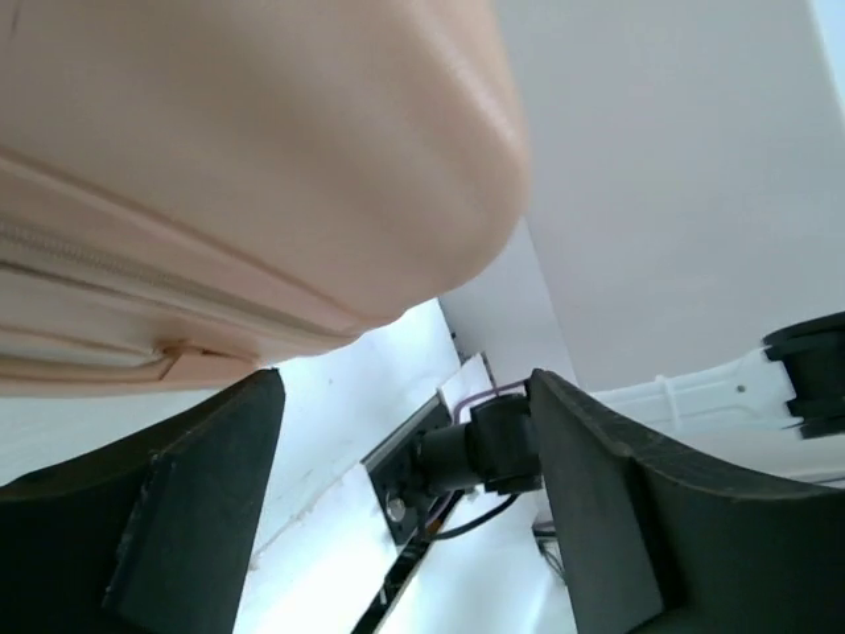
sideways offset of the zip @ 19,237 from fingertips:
Left by 10 cm.
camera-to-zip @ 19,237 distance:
14 cm.
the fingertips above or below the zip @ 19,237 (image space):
Below.
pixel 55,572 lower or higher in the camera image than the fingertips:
Lower.
